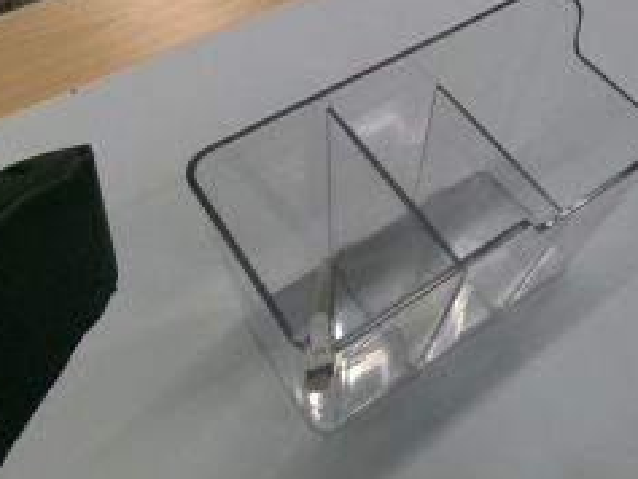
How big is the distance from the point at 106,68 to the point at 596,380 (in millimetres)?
290

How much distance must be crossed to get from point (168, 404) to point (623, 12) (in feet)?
1.012

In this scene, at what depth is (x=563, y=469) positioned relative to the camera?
0.667ft

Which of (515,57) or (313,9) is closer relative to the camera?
(515,57)

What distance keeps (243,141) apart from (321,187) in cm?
4.3

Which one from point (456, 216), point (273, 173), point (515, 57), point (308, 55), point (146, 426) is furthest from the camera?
point (308, 55)

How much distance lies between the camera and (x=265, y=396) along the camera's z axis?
22.0cm

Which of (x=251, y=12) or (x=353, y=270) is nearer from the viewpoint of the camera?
(x=353, y=270)

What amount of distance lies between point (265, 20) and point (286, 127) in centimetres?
18.2

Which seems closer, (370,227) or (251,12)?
(370,227)

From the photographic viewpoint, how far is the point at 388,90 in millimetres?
169

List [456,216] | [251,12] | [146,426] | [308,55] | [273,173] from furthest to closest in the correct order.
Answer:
[251,12] > [308,55] > [456,216] > [146,426] > [273,173]

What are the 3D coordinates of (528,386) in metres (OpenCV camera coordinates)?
(0.080, 0.056, 0.218)

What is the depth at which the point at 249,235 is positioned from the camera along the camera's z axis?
18.8 centimetres

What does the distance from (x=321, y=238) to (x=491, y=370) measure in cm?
8.2

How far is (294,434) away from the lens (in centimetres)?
21.3

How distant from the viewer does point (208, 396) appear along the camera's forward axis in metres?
0.220

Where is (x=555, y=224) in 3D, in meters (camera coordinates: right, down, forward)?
(0.063, -0.004, 0.152)

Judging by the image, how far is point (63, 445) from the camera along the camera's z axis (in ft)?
0.701

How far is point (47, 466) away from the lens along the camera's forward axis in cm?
21.0

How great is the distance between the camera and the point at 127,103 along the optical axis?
28.9 centimetres

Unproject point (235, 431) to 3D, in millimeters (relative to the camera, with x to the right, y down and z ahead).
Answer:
(-30, 69, 214)

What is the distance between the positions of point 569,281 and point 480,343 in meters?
0.048
